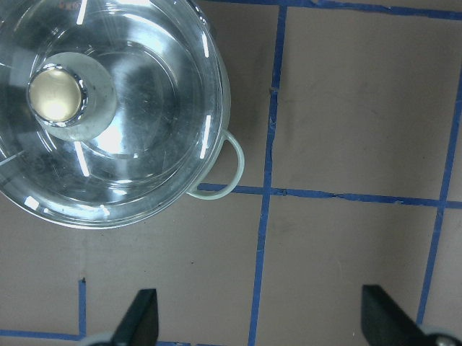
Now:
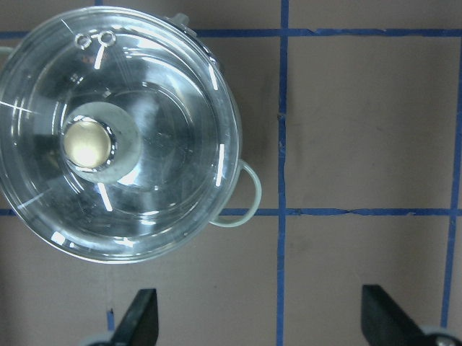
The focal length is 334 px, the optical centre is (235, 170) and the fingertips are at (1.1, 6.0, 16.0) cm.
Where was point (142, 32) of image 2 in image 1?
out of view
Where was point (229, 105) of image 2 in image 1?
[216, 69]
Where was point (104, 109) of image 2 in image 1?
[78, 60]
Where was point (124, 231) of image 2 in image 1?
[100, 198]
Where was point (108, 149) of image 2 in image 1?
[78, 103]
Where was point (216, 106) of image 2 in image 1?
[203, 69]
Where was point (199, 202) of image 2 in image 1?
[177, 171]
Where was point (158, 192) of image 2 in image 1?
[137, 160]
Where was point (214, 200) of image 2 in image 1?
[193, 170]
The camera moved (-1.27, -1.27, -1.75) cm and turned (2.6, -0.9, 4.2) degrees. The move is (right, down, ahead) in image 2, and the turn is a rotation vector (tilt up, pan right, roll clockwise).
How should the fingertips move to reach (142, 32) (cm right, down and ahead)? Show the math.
In image 1: out of view, so can't triangulate
Depth by eye ≈ 31.9 cm
Right of the camera = (x − centre x) × depth / focal length = (142 − 235) × 31.9 / 334 = -8.9 cm
Down from the camera = (y − centre y) × depth / focal length = (32 − 170) × 31.9 / 334 = -13.2 cm
From the fingertips = (right, down, depth) − fingertips = (-8.9, -13.2, 31.9) − (1.1, 6.0, 16.0) = (-10.0, -19.2, 15.9) cm
Between the fingers? no
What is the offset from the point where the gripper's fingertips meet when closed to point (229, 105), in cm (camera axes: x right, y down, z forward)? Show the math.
In image 1: (216, 69)
Lens distortion: small
With the camera's turn undone = (216, 69) rotated by (-2.6, 0.9, -4.2) degrees = (215, 87)
Shift in y = 87 − 105 = -18 px
Pixels from centre = 87 − 170 = -83 px
Depth = (focal length × move down − pixels from centre × move ahead) / shift = (334 × (-1.27) − (-83) × (-1.75)) / (-18) = (-424.18 − 145.25) / (-18) = -569.43 / (-18) = 31.6 cm
Right of the camera = (x − centre x) × depth / focal length = (229 − 235) × 31.6 / 334 = -0.6 cm
Down from the camera = (y − centre y) × depth / focal length = (105 − 170) × 31.6 / 334 = -6.1 cm
From the fingertips = (right, down, depth) − fingertips = (-0.6, -6.1, 31.6) − (1.1, 6.0, 16.0) = (-1.7, -12.1, 15.6) cm
Between the fingers? no
